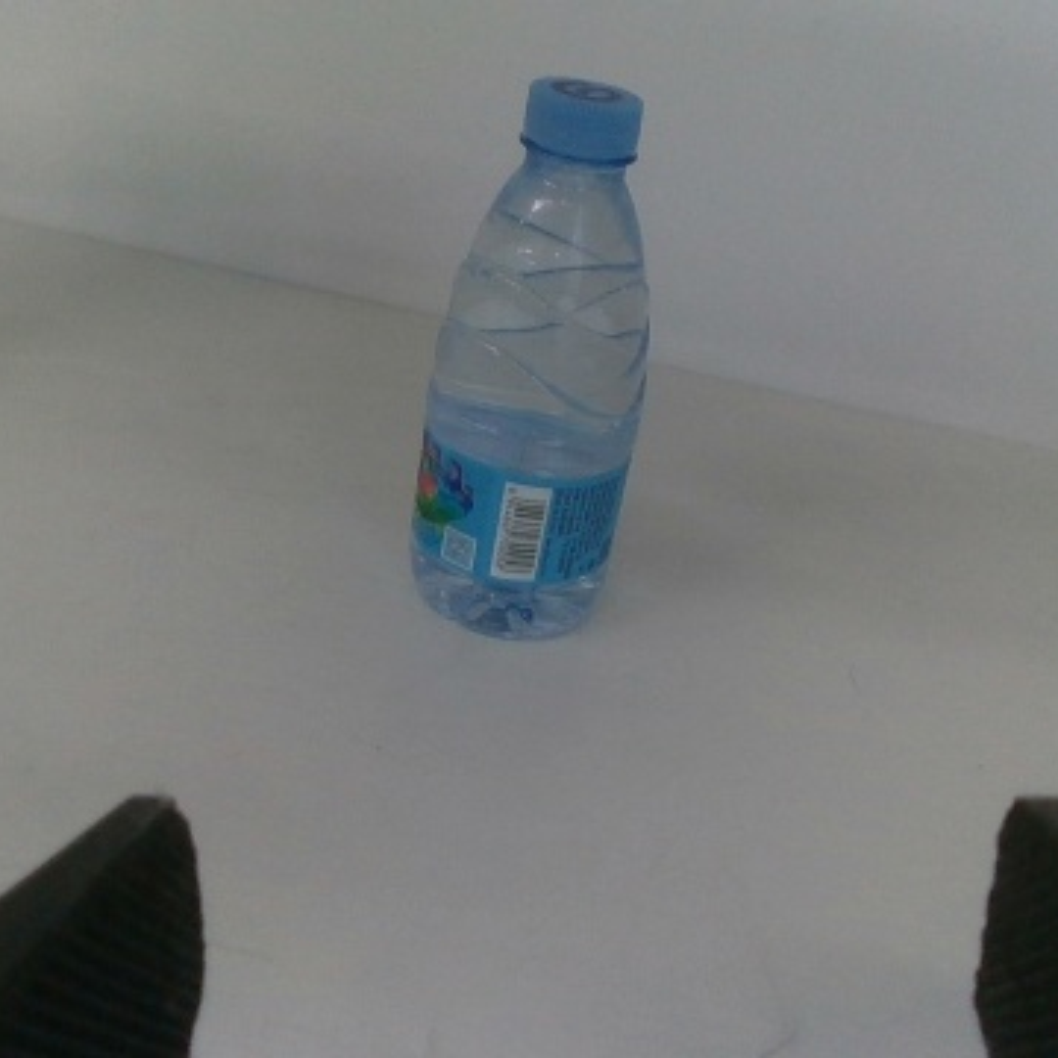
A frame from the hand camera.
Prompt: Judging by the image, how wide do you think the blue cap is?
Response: 3.0 cm.

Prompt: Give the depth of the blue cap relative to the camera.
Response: 35.0 cm.

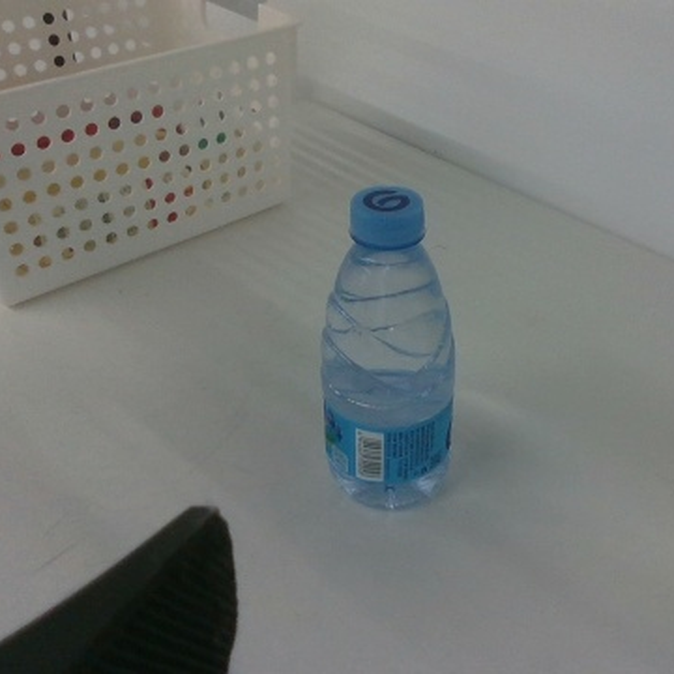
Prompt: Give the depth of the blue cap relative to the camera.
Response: 34.7 cm.

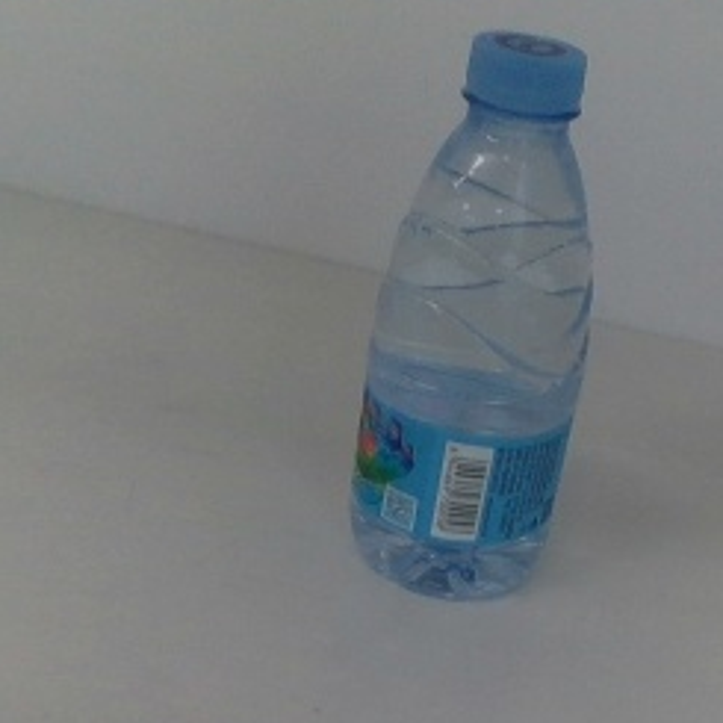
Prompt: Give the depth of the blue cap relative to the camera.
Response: 35.0 cm.

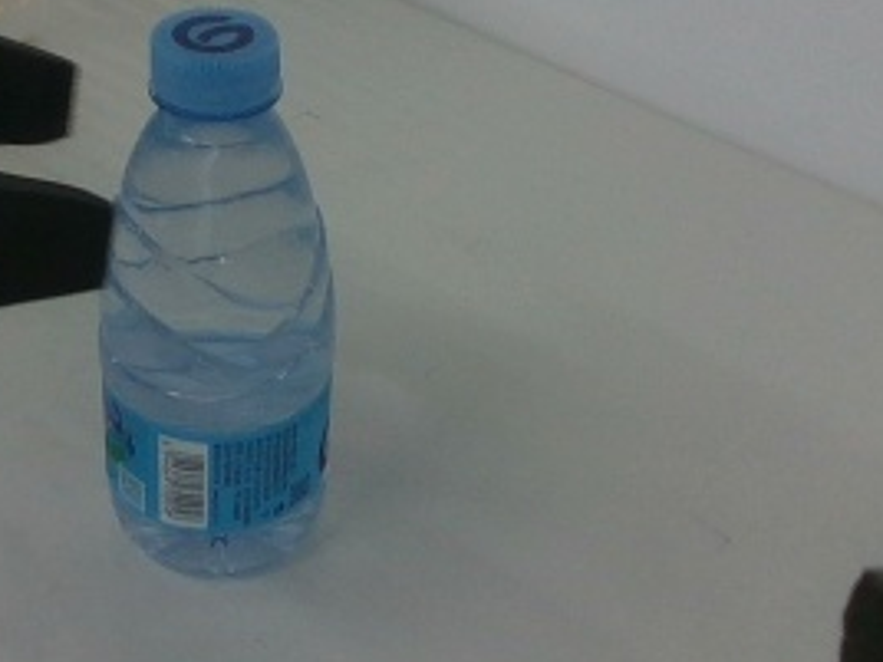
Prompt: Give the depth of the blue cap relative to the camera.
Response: 34.7 cm.

